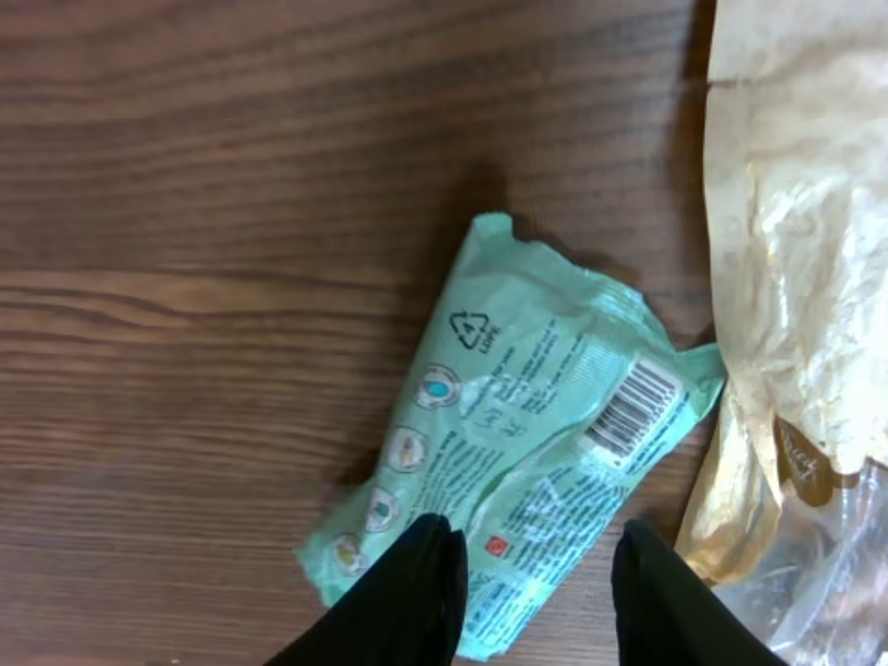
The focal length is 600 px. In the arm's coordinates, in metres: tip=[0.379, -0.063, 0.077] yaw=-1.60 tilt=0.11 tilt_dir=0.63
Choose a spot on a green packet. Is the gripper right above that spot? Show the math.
Green packet: pixel (530, 444)
Going straight down, the gripper lands at: (541, 402)
Offset right in the picture ≈ -0.003 m
Offset up in the picture ≈ -0.011 m
Picture right, in the arm's axes = (cos(yaw), sin(yaw)) = (cos(-1.60), sin(-1.60)) = (-0.029, -1.000)
Picture up, in the arm's axes = (-sin(yaw), cos(yaw)) = (1.000, -0.029)
Move = offset right × picture right + offset up × picture up = -0.003 × (-0.029, -1.000) + (-0.011) × (1.000, -0.029) = (-0.011, 0.003) m
New position = tip + move = (0.379, -0.063) + (-0.011, 0.003) = (0.368, -0.060) m
Distance to move = √((-0.011)² + 0.003²) = 0.011 m
Lined up (within 0.02 m)? 0.011 < 0.02, so yes
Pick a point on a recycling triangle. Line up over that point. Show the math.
Recycling triangle: pixel (476, 330)
Going straight down, the gripper lands at: (541, 402)
Offset right in the picture ≈ -0.016 m
Offset up in the picture ≈ 0.016 m
Picture right, in the arm's axes = (cos(yaw), sin(yaw)) = (cos(-1.60), sin(-1.60)) = (-0.029, -1.000)
Picture up, in the arm's axes = (-sin(yaw), cos(yaw)) = (1.000, -0.029)
Move = offset right × picture right + offset up × picture up = -0.016 × (-0.029, -1.000) + 0.016 × (1.000, -0.029) = (0.016, 0.016) m
New position = tip + move = (0.379, -0.063) + (0.016, 0.016) = (0.395, -0.047) m
Distance to move = √(0.016² + 0.016²) = 0.023 m
Lined up already (within 0.02 m)? 0.023 ≥ 0.02, so no
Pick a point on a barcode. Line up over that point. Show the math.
Barcode: pixel (633, 406)
Going straight down, the gripper lands at: (541, 402)
Offset right in the picture ≈ 0.021 m
Offset up in the picture ≈ 0.000 m
Picture right, in the arm's axes = (cos(yaw), sin(yaw)) = (cos(-1.60), sin(-1.60)) = (-0.029, -1.000)
Picture up, in the arm's axes = (-sin(yaw), cos(yaw)) = (1.000, -0.029)
Move = offset right × picture right + offset up × picture up = 0.021 × (-0.029, -1.000) + 0.000 × (1.000, -0.029) = (-0.001, -0.021) m
New position = tip + move = (0.379, -0.063) + (-0.001, -0.021) = (0.378, -0.084) m
Distance to move = √((-0.001)² + (-0.021)²) = 0.021 m
Lined up already (within 0.02 m)? 0.021 ≥ 0.02, so no
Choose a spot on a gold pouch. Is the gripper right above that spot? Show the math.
Gold pouch: pixel (826, 222)
Going straight down, the gripper lands at: (541, 402)
Offset right in the picture ≈ 0.058 m
Offset up in the picture ≈ 0.044 m
Picture right, in the arm's axes = (cos(yaw), sin(yaw)) = (cos(-1.60), sin(-1.60)) = (-0.029, -1.000)
Picture up, in the arm's axes = (-sin(yaw), cos(yaw)) = (1.000, -0.029)
Move = offset right × picture right + offset up × picture up = 0.058 × (-0.029, -1.000) + 0.044 × (1.000, -0.029) = (0.042, -0.059) m
New position = tip + move = (0.379, -0.063) + (0.042, -0.059) = (0.421, -0.122) m
Distance to move = √(0.042² + (-0.059)²) = 0.072 m
Lined up (within 0.02 m)? 0.072 ≥ 0.02, so no
